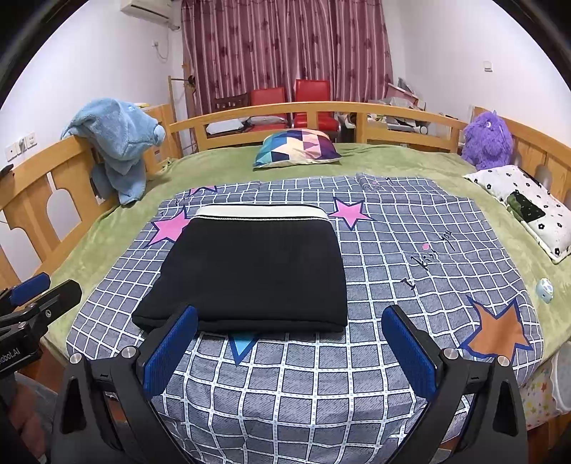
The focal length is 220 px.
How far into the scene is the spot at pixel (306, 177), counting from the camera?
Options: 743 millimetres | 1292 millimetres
743 millimetres
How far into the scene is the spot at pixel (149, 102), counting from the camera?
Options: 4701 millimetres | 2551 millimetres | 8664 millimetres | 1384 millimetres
1384 millimetres
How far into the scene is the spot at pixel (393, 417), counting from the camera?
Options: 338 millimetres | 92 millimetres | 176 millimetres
176 millimetres
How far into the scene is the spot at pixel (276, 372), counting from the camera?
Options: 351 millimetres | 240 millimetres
240 millimetres
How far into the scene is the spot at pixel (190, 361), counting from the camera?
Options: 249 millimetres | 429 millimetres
249 millimetres
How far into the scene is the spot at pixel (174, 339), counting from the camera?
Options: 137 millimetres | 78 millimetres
78 millimetres
